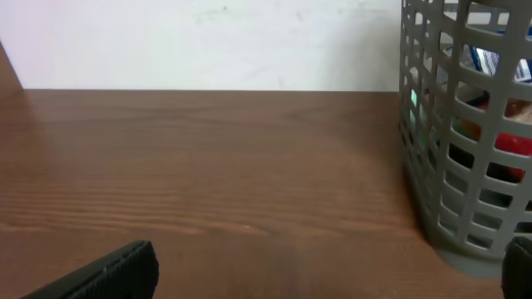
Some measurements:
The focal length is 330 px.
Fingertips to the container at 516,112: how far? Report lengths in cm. 17.1 cm.
